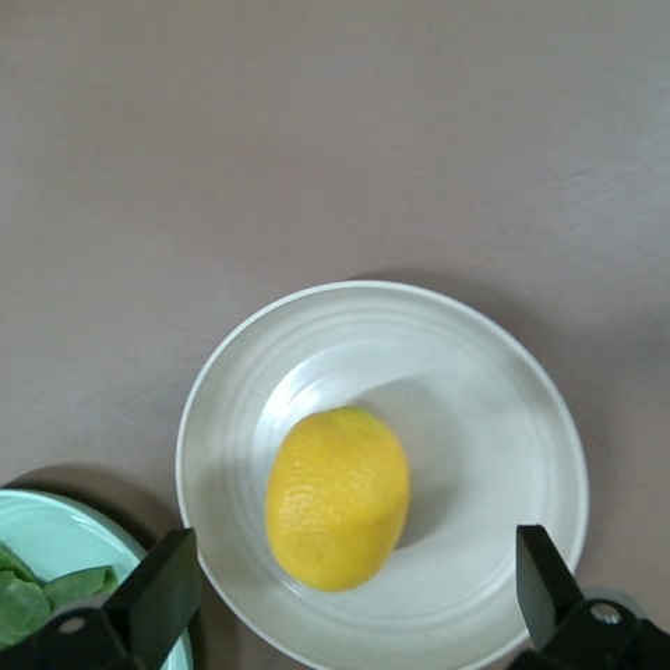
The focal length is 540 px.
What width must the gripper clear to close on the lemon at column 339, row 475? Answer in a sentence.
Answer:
I'd say 0.060m.
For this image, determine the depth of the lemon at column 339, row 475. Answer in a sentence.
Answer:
That's 0.217m.
